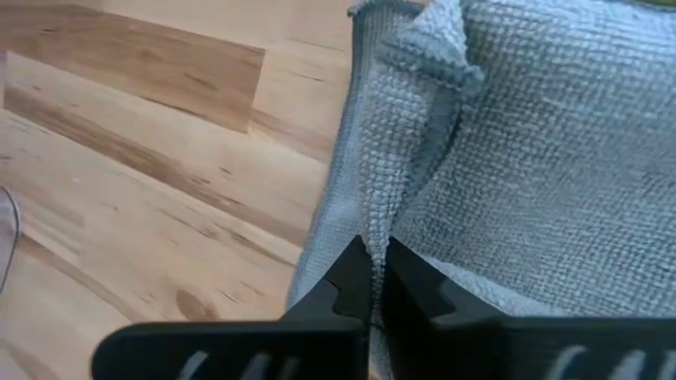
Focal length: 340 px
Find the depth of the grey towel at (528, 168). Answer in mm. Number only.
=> 116
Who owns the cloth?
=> The photo can't show who owns the cloth.
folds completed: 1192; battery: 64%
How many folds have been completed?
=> 1192 folds
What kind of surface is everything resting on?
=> It is a light brown wooden surface with visible grain and knots.
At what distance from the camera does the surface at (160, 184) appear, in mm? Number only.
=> 201
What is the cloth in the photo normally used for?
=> Wiping or drying things
